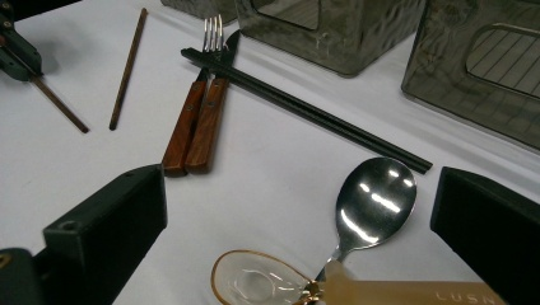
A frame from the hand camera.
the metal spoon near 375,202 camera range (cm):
14
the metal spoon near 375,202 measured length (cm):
6
